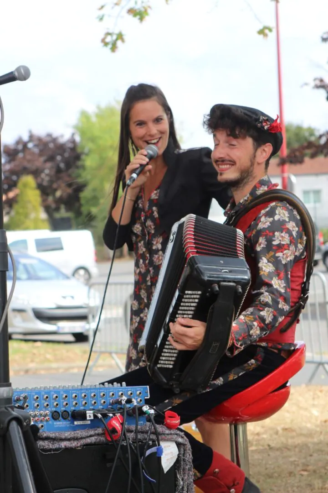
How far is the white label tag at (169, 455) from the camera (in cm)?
501.3
